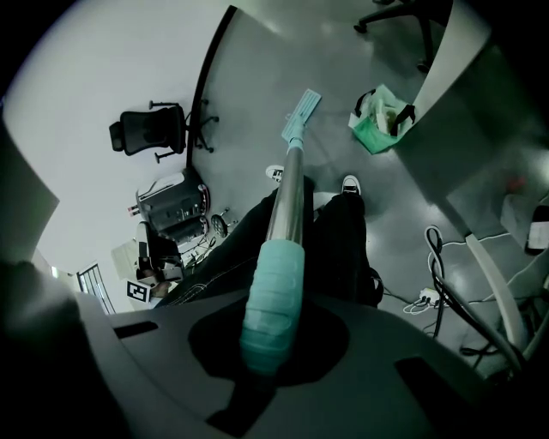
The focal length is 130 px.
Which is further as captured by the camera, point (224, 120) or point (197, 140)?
point (197, 140)

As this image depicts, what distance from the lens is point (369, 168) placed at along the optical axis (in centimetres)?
57.9

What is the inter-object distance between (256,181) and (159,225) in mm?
1657

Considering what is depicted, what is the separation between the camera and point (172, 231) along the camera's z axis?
2.07m

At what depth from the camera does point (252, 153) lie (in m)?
1.06

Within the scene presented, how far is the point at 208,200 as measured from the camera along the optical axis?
194.7 centimetres

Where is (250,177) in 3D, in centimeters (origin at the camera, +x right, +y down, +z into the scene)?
(-22.7, -40.7, 118.6)

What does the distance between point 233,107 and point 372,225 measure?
1.49 m

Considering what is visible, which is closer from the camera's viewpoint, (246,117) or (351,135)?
(351,135)

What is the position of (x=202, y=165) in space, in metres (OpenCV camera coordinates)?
(-1.106, -0.821, 1.737)

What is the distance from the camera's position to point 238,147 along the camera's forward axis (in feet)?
3.73

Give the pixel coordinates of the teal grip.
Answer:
[275, 295]

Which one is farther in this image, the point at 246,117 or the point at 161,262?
the point at 246,117

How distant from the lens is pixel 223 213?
5.866ft

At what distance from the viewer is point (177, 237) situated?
2171 mm

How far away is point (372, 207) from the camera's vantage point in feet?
2.10

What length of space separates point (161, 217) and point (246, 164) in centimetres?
147.5

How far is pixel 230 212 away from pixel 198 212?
76.0 centimetres

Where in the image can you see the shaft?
(290,198)
